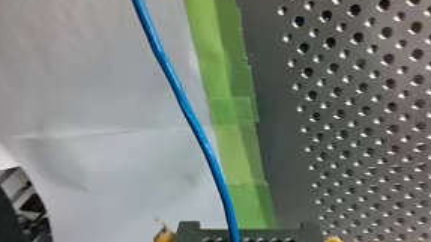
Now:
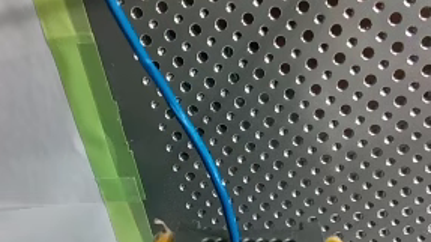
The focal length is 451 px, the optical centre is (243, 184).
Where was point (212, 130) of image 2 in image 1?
[345, 40]
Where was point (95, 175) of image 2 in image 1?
[206, 95]
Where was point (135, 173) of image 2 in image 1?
[251, 93]
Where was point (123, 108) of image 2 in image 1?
[246, 17]
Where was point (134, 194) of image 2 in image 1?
[246, 117]
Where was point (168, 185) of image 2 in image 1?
[285, 107]
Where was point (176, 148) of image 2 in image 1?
[300, 62]
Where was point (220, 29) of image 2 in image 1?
out of view
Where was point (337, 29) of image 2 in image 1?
out of view
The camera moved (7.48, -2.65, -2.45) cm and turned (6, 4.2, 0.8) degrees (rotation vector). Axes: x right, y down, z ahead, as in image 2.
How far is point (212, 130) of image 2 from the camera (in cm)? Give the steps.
Match in image 1: (345, 40)
Lens distortion: small
Corrected for the turn = (345, 40) rotated by (-6, -4.2, -0.8) degrees = (307, 91)
Disparity in x = 307 - 212 = 95 px
Pixels from centre = 307 - 243 = 64 px
Depth = (focal length * move right - pixels from centre * move ahead) / disparity = (451 * 7.48 - 64 * (-2.45)) / 95 = (3373.48 - (-156.8)) / 95 = 3530.28 / 95 = 37.2 cm
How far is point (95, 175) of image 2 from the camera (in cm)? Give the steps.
Match in image 1: (206, 95)
Lens distortion: small
Corrected for the turn = (206, 95) rotated by (-6, -4.2, -0.8) degrees = (172, 143)
Disparity in x = 172 - 95 = 77 px
Pixels from centre = 172 - 243 = -71 px
Depth = (focal length * move right - pixels from centre * move ahead) / disparity = (451 * 7.48 - (-71) * (-2.45)) / 77 = (3373.48 - 173.95) / 77 = 3199.53 / 77 = 41.6 cm
